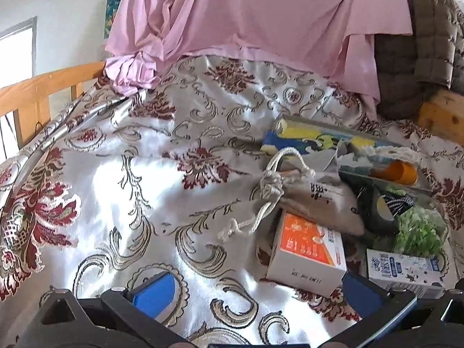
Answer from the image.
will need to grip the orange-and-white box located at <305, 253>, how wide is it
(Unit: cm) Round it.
8cm
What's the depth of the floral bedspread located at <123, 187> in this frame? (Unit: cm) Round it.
29cm
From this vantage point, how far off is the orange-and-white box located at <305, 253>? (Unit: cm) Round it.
26cm
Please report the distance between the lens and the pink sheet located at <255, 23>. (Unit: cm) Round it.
88cm
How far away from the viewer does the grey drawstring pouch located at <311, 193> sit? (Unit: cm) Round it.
31cm
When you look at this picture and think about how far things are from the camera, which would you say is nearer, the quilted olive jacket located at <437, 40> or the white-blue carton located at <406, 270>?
the white-blue carton
